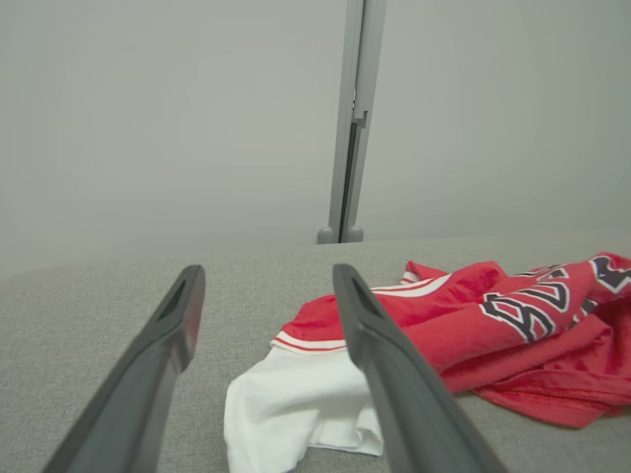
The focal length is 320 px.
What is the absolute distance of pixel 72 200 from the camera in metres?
0.651

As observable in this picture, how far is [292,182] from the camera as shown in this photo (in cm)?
74.1

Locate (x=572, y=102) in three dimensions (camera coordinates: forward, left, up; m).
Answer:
(0.785, -0.579, 0.302)

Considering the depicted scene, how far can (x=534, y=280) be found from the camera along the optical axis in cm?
28.1

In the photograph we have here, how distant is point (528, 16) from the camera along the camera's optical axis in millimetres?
679

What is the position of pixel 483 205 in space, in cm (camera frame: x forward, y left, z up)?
(87.0, -42.3, 7.9)

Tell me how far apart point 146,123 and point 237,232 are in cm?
30.4

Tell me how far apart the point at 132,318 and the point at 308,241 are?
0.554 metres

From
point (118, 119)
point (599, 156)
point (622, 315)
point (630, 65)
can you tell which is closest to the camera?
point (622, 315)

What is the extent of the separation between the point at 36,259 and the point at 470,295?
89.6 centimetres

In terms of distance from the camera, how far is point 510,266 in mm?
423

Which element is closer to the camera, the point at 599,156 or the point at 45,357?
the point at 45,357

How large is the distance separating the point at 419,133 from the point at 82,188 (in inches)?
29.49

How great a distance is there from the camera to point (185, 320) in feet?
0.250

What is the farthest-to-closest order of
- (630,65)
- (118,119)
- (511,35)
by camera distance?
(630,65), (511,35), (118,119)

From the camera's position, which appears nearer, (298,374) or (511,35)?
(298,374)

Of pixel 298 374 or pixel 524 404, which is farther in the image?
pixel 524 404

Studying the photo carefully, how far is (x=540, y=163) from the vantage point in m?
0.844

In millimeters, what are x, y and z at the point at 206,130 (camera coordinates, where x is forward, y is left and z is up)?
(649, 225, 220)

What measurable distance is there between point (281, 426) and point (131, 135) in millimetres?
648

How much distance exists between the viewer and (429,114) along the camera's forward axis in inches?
28.83

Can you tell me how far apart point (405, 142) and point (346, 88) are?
0.180 meters

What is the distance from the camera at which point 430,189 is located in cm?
82.0
